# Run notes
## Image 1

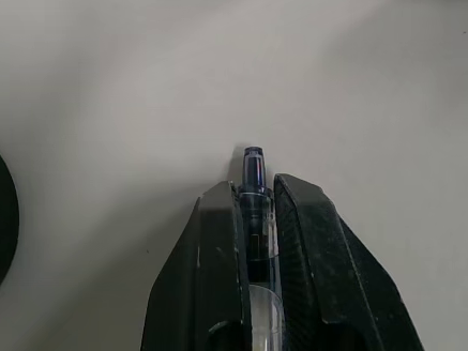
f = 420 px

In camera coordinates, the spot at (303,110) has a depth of 4.3 in.
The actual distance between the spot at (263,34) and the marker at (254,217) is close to 2.0 in.
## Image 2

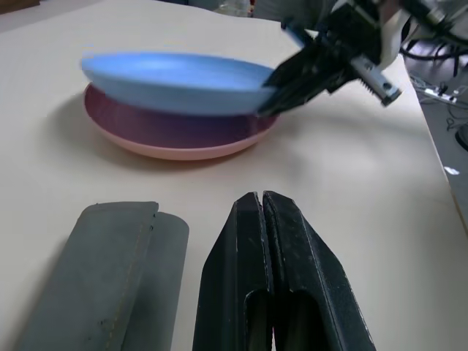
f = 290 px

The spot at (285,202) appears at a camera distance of 3.2 in.
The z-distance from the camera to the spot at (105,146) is 10.0 in.
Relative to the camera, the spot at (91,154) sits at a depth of 9.7 in.
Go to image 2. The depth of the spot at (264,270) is 2.4 in.
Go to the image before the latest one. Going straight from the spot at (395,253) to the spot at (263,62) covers 2.3 in.
